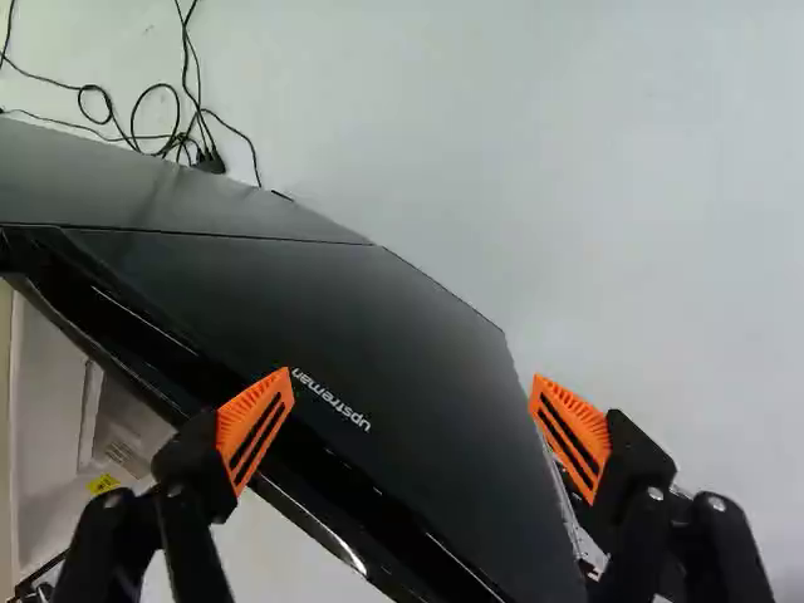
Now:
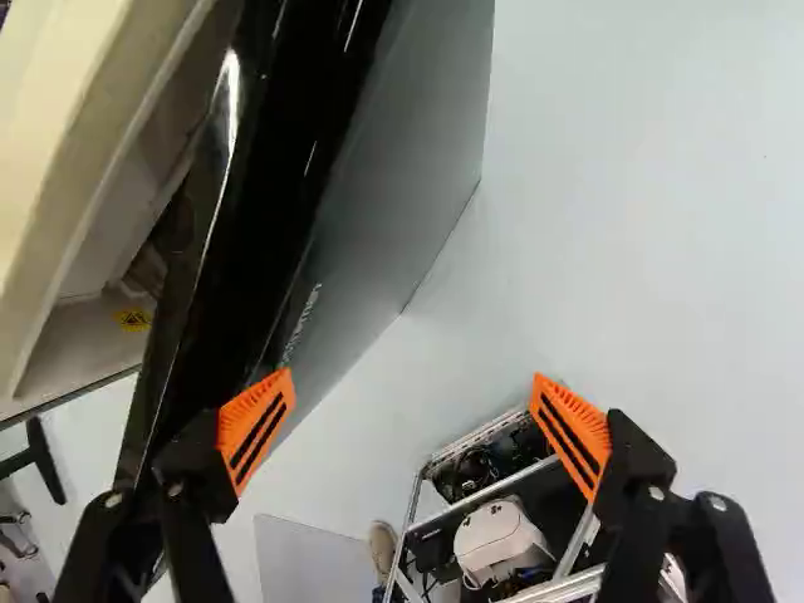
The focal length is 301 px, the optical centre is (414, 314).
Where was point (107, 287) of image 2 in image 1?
[81, 467]
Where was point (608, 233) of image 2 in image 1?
[507, 255]
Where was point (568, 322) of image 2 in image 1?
[510, 341]
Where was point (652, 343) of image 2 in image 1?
[593, 334]
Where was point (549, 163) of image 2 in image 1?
[435, 220]
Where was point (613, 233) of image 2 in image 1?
[512, 254]
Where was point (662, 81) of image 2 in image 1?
[493, 124]
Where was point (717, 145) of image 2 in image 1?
[563, 152]
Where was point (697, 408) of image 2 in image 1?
[668, 379]
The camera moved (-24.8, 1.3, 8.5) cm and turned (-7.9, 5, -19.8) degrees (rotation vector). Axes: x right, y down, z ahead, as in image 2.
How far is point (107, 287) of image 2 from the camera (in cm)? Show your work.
Same point in image 1: (81, 467)
Lens distortion: too large to triangulate
Depth by eye ≈ 31.3 cm
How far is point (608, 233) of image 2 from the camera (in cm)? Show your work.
Same point in image 1: (507, 255)
Lens distortion: small
With the camera's turn undone = (507, 255) rotated by (7.9, -5, 19.8) degrees = (503, 245)
Disparity in x = 503 − 608 = -105 px
Pixels from centre = 503 − 414 = 89 px
Depth = (focal length × move right − pixels from centre × move ahead) / disparity = (301 × (-24.8) − 89 × 8.5) / (-105) = (-7464.8 − 756.5) / (-105) = -8221.3 / (-105) = 78.3 cm
